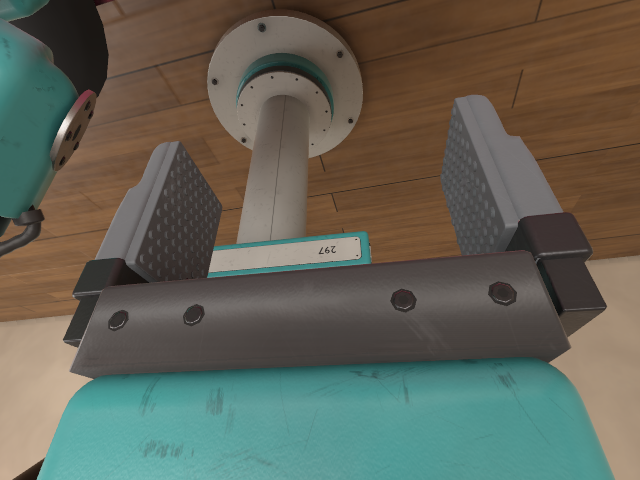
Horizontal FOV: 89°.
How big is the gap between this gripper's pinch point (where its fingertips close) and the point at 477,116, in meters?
0.056

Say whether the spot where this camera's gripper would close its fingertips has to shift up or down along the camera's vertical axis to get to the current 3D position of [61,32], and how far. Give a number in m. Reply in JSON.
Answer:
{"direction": "up", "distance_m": 0.173}

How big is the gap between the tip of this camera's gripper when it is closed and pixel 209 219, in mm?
50

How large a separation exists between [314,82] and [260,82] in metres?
0.166

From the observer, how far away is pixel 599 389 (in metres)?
1.763

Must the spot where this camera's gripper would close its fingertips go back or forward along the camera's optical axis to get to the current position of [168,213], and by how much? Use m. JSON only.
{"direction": "back", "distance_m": 0.020}

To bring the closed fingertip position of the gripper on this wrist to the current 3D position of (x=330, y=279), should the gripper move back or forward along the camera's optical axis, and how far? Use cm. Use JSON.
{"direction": "back", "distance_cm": 6.0}

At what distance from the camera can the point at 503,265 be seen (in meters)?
0.063

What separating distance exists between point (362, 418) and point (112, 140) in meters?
1.628

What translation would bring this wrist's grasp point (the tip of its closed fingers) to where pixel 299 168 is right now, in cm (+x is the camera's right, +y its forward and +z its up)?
(-5.5, 76.6, 16.4)

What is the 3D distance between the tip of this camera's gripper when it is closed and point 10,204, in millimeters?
155

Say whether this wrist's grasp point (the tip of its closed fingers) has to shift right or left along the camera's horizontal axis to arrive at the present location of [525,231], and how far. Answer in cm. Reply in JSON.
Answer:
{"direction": "right", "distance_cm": 4.6}

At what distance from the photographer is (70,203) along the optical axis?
168.7 centimetres

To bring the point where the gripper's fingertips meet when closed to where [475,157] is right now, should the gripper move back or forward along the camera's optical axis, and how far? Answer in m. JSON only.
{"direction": "back", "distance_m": 0.036}

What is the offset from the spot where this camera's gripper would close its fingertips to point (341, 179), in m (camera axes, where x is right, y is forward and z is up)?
(0.102, 1.415, 0.253)

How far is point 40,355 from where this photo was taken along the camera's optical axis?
9.077 ft

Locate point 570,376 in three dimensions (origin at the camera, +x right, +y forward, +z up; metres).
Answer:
(1.392, 1.825, -0.759)

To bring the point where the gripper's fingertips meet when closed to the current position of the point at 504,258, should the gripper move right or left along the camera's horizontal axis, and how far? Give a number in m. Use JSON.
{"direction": "right", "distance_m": 0.037}

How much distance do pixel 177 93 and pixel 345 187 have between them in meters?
0.802

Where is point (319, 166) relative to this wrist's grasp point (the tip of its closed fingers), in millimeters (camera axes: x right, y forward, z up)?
(-2, 1348, 300)
